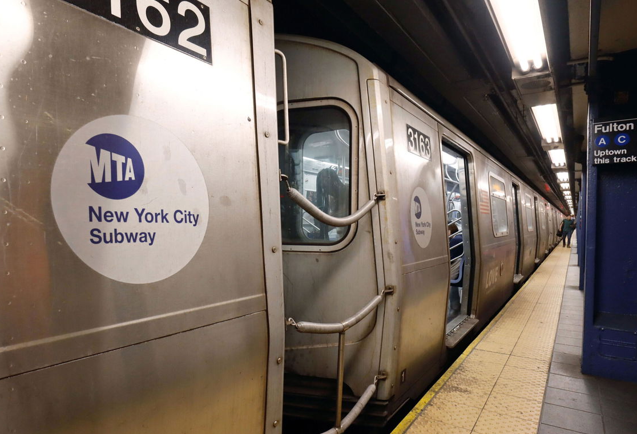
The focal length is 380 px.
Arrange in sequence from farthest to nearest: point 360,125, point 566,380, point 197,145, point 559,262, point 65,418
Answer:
point 559,262 → point 566,380 → point 360,125 → point 197,145 → point 65,418

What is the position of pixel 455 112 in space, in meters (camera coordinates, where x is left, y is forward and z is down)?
(-2.16, 6.04, -1.65)

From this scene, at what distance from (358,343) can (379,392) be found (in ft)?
1.11

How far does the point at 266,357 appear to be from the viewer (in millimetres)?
1498

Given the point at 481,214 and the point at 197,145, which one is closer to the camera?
the point at 197,145

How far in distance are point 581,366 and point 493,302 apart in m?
2.07

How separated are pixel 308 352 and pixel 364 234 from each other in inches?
35.6

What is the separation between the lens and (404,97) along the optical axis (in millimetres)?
2929

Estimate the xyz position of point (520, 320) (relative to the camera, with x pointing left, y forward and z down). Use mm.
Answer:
(-2633, 4976, 1348)

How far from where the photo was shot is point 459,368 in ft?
11.0

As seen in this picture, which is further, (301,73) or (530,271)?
(530,271)

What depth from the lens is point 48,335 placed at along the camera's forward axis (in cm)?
89

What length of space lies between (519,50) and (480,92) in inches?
48.5

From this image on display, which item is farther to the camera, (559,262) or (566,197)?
(566,197)

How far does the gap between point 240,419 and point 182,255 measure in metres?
0.67

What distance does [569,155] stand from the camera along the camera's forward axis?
8.24 metres

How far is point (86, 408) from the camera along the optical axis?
38.0 inches

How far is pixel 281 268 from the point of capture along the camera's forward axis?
1.55 metres

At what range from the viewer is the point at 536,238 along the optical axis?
1078 centimetres

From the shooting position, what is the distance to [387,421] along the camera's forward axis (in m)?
2.53

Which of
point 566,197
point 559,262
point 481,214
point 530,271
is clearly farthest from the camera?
point 566,197

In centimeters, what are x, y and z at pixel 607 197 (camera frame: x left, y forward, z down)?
(-251, 332, -17)

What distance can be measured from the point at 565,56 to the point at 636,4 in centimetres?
111
